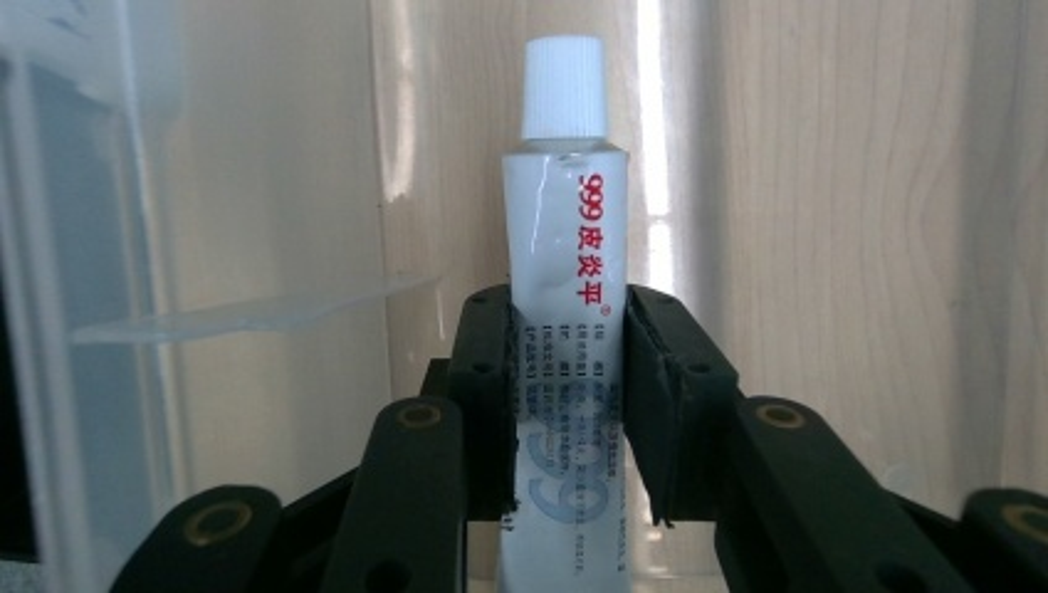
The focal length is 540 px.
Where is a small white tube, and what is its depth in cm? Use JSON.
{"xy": [564, 166], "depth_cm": 9.0}
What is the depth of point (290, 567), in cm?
6.0
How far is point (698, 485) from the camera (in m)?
0.078
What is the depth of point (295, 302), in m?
0.154
